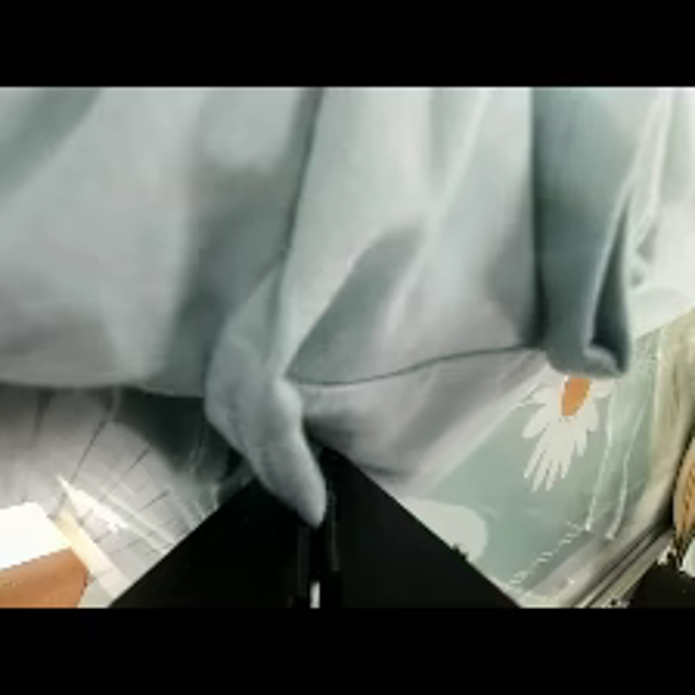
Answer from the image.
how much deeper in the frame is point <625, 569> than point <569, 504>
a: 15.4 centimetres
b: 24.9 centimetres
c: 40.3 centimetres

a

